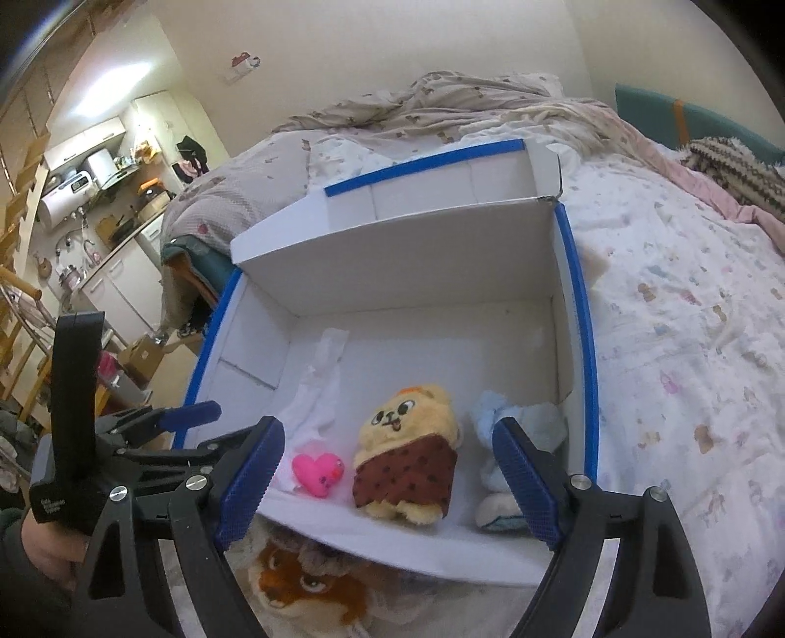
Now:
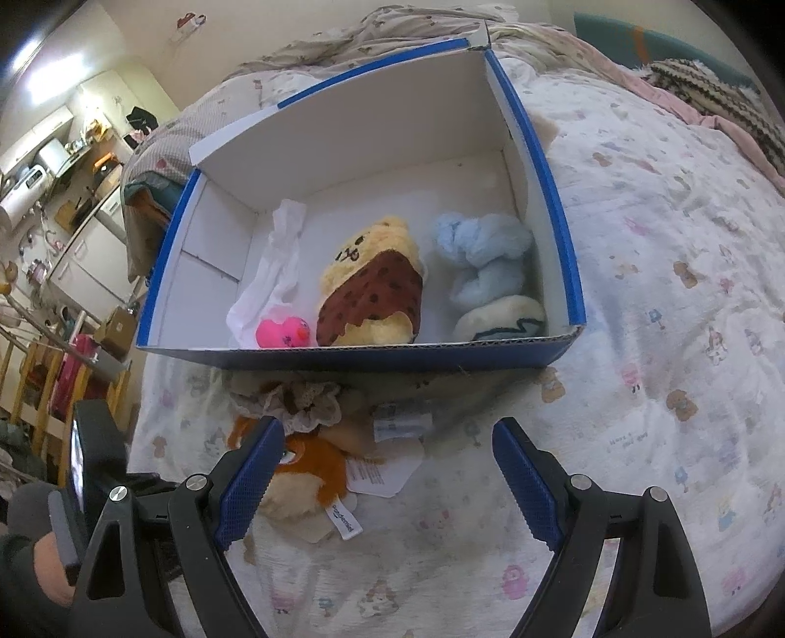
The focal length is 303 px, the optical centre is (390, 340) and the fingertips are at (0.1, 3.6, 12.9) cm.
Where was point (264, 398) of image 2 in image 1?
[301, 540]
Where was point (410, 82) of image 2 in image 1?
[473, 228]
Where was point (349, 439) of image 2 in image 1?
[371, 579]
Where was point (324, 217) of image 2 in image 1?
[365, 346]
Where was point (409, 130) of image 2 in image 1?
[463, 273]
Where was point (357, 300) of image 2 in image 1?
[396, 478]
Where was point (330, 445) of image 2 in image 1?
[355, 580]
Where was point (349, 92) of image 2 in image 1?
[409, 228]
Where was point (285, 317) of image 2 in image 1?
[322, 453]
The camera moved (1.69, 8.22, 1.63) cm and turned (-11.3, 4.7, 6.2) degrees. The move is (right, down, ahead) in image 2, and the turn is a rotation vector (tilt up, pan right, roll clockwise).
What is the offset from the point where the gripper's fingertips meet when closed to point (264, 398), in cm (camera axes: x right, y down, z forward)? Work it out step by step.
Match in image 1: (301, 540)
Lens distortion: too large to triangulate
Depth ~ 20.4 cm
Right of the camera ~ -9.2 cm
Down from the camera ~ 4.2 cm
Offset = (right, down, depth) - fingertips = (-9.2, 4.2, 20.4) - (0.1, 3.6, 12.9) = (-9.3, 0.6, 7.5) cm
Between the fingers? no
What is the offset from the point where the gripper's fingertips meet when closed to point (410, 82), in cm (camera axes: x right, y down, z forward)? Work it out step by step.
Match in image 1: (473, 228)
Lens distortion: too large to triangulate
Depth ~ 18.3 cm
Right of the camera ~ 1.7 cm
Down from the camera ~ -21.6 cm
Offset = (right, down, depth) - fingertips = (1.7, -21.6, 18.3) - (0.1, 3.6, 12.9) = (1.6, -25.2, 5.4) cm
Between the fingers? no
